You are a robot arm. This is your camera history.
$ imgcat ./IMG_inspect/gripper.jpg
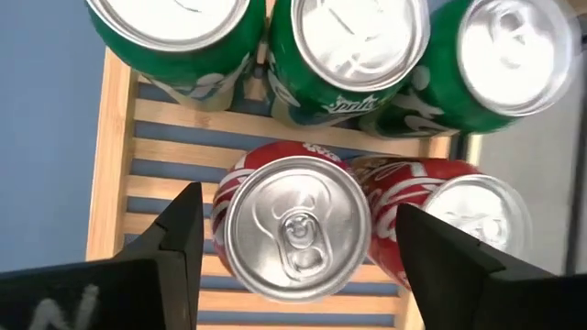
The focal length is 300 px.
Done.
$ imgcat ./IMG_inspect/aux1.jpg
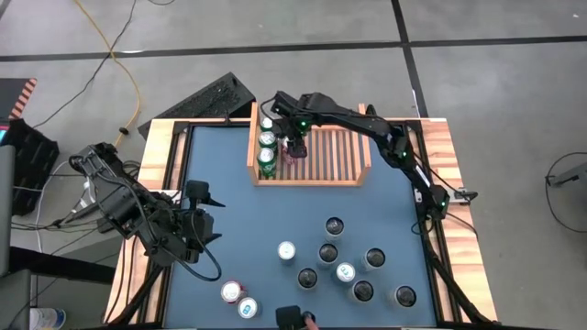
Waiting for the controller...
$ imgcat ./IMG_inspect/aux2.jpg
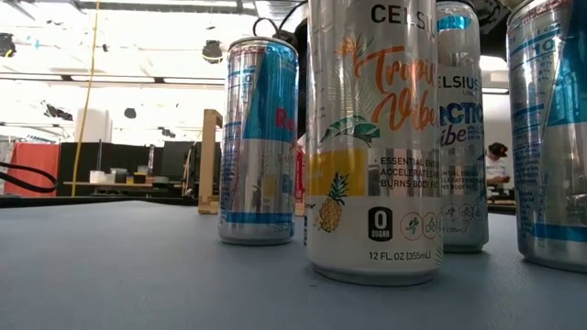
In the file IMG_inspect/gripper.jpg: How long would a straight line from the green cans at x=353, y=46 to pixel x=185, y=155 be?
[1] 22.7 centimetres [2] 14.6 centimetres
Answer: 2
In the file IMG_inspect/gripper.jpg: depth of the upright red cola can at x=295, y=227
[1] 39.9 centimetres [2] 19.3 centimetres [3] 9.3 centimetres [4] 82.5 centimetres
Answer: 3
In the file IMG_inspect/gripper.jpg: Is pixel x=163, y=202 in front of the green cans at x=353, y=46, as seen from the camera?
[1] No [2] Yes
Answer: 1
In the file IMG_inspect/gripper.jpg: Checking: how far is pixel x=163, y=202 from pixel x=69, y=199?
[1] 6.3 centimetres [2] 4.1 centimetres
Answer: 1
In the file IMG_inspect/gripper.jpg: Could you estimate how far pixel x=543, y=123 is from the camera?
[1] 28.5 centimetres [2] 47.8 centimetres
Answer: 1
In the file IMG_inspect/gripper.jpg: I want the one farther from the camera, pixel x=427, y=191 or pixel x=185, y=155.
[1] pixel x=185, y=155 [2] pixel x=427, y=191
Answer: 1
